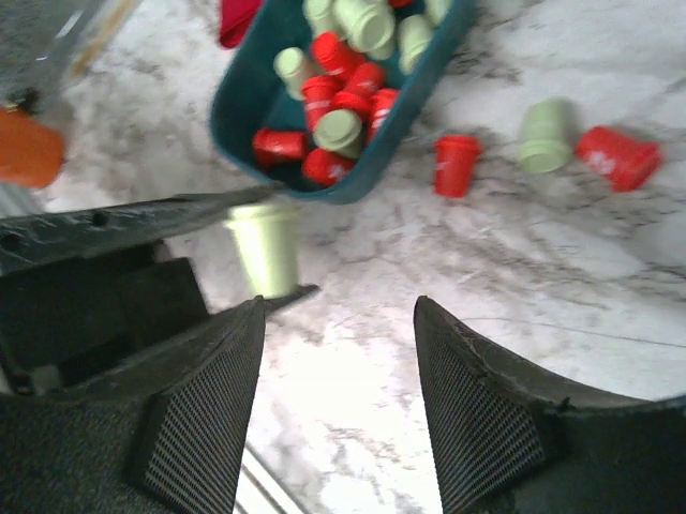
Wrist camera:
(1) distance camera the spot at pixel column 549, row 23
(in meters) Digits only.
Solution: 0.323
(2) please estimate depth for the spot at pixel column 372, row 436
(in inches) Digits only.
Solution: 13.1
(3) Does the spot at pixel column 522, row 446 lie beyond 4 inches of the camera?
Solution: no
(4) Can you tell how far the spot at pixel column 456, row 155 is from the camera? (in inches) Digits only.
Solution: 12.1
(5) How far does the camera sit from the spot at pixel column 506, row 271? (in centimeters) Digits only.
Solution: 31.1
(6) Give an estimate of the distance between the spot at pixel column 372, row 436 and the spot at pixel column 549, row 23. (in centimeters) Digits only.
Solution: 35.2
